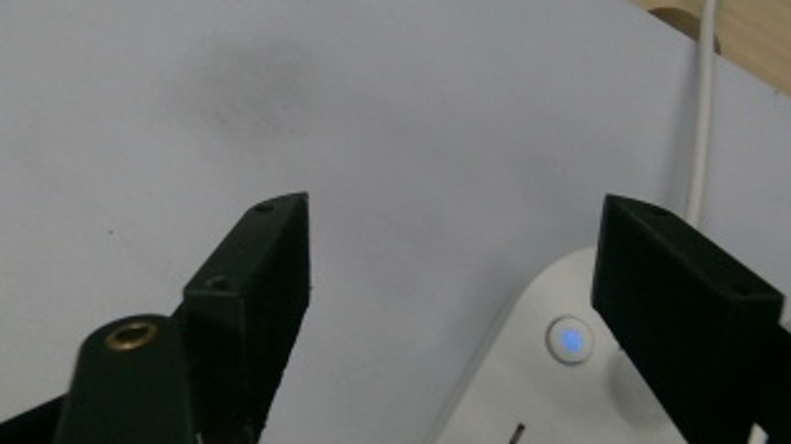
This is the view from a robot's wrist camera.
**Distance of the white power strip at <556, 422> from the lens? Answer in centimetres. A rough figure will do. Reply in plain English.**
From the viewpoint of this photo, the white power strip at <556, 422> is 17 cm away.

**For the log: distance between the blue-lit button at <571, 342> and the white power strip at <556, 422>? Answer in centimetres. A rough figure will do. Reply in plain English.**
As the crow flies, the blue-lit button at <571, 342> to the white power strip at <556, 422> is 3 cm.

